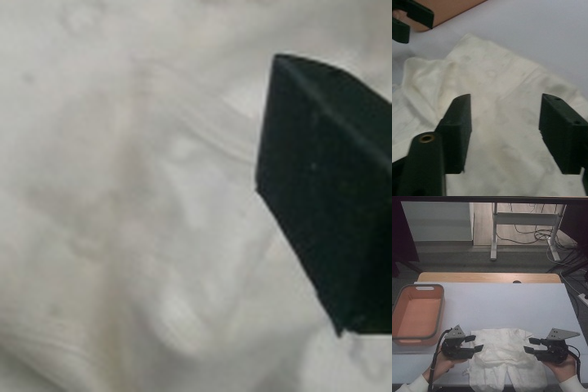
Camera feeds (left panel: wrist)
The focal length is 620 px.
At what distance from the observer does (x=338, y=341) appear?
18.6 cm

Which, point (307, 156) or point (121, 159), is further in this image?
point (121, 159)

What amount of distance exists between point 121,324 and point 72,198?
0.126 ft

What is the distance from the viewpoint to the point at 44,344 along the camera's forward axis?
156 millimetres

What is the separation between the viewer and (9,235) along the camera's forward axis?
0.17 metres

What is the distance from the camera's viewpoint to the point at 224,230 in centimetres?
19.1

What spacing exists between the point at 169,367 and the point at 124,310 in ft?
0.06

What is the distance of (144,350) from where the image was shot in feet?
0.54

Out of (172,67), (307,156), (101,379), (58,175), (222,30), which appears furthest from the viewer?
(222,30)

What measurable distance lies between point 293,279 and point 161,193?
0.04 m

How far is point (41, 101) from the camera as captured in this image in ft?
0.62

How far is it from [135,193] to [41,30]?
69mm

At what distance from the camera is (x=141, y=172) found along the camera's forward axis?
0.19 m

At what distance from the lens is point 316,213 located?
9.8cm

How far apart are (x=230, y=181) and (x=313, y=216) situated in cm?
10.2

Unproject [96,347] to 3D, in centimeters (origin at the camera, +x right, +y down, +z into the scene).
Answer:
(-2.6, 3.9, 16.1)

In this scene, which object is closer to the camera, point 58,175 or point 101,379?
point 101,379

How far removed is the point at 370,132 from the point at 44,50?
140mm

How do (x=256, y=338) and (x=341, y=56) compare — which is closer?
(x=256, y=338)

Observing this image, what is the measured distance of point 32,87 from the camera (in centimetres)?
19.0

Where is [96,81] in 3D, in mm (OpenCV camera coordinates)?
(-34, -38, 203)

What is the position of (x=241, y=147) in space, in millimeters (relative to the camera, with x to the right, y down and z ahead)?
(14, -16, 211)

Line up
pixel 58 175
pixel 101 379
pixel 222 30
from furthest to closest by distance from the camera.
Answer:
1. pixel 222 30
2. pixel 58 175
3. pixel 101 379
